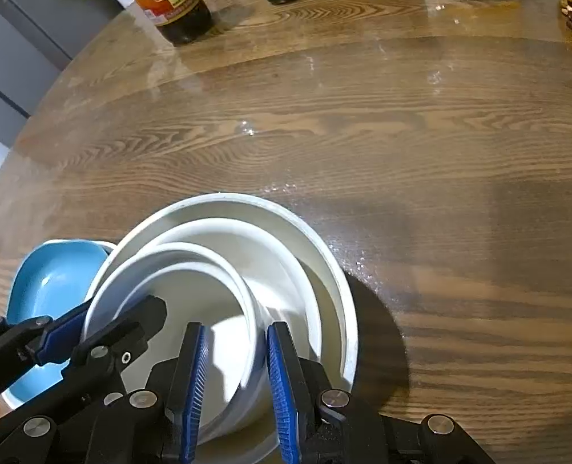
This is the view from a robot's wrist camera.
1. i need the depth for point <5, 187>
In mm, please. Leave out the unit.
391
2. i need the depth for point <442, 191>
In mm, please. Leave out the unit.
190
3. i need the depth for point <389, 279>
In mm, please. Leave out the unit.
180
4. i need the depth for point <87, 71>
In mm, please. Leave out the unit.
446
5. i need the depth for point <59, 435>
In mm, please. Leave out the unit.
59
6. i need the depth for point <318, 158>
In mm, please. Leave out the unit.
227
